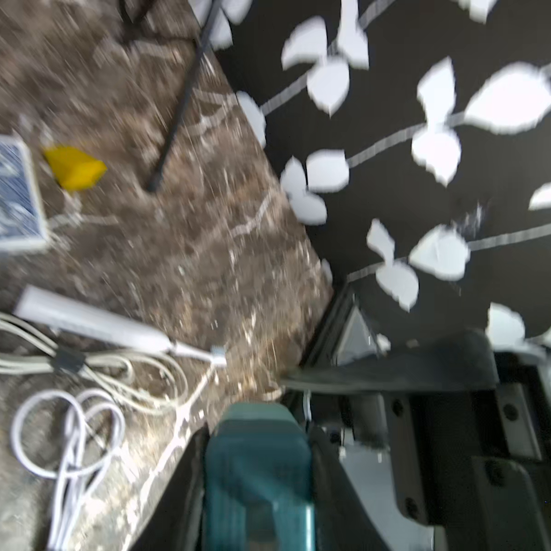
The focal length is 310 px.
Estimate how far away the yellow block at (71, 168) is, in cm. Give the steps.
Actual size ~ 3.7 cm
Endpoints: (62, 186), (80, 151)
Apparent size = sqrt((80 - 62)**2 + (186 - 151)**2) = 39 px
Depth = focal length * actual size / apparent size = 310 * 3.7 / 39 = 29.4 cm
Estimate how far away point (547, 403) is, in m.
0.120
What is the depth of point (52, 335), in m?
0.264
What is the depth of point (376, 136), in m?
0.570
